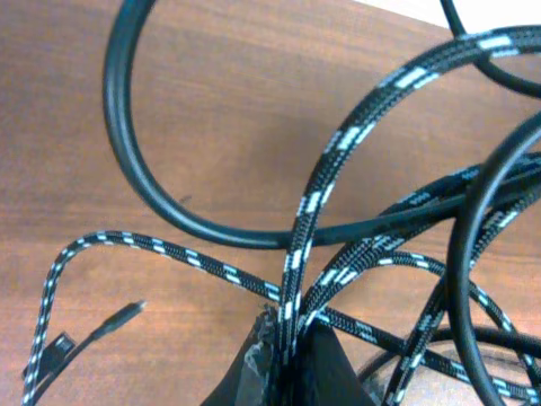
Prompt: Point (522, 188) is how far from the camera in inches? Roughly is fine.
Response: 3 in.

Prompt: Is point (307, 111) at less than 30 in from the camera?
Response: Yes.

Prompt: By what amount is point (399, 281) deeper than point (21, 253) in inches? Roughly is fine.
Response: 3 in.

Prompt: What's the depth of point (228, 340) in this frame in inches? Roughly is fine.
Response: 13 in.

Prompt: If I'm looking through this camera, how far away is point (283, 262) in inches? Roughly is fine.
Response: 15 in.

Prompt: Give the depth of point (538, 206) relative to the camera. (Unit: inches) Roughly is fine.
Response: 20 in.

